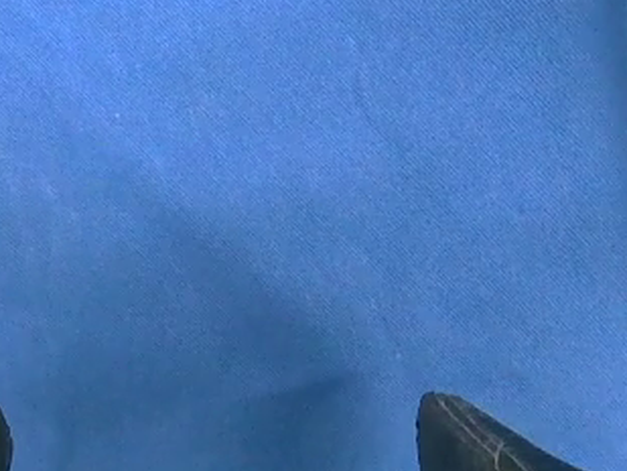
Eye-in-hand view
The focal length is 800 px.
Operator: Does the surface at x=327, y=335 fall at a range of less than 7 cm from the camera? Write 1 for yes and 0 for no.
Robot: 0
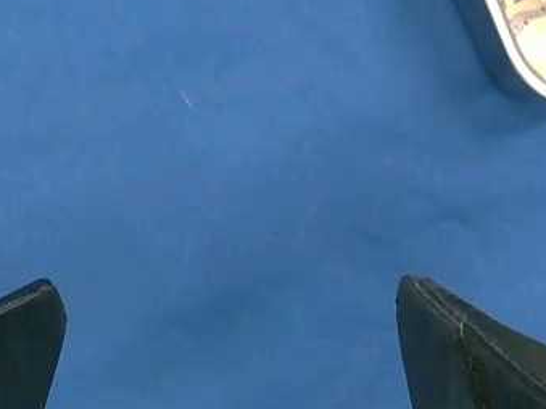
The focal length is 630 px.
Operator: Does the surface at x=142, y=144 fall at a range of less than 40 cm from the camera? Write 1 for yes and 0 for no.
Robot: 1
